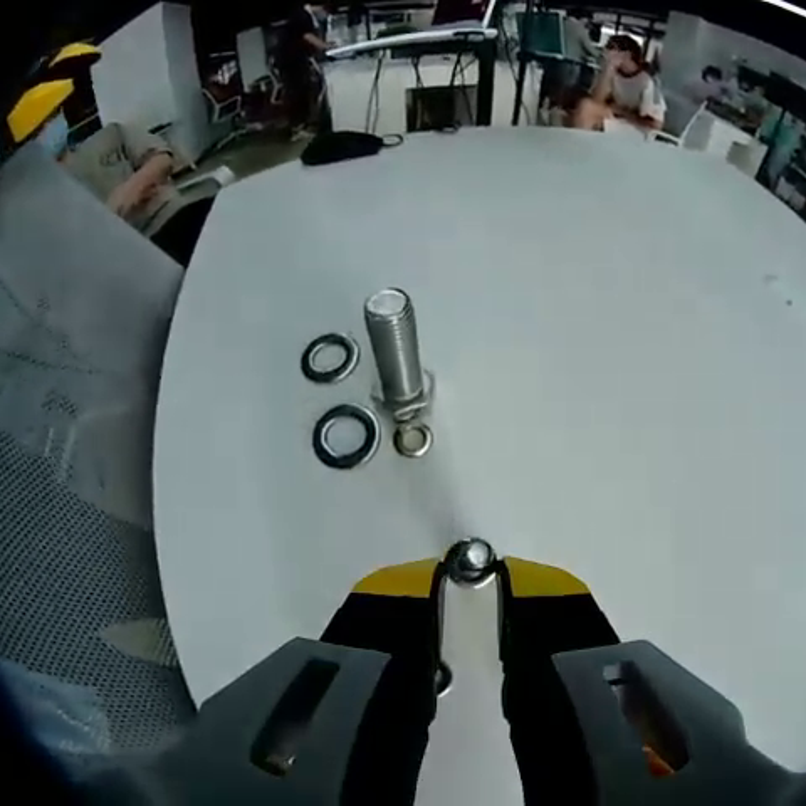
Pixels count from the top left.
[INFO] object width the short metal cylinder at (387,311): 1.8 centimetres
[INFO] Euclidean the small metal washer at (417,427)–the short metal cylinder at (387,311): 6.8 centimetres
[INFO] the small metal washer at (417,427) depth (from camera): 17.7 centimetres
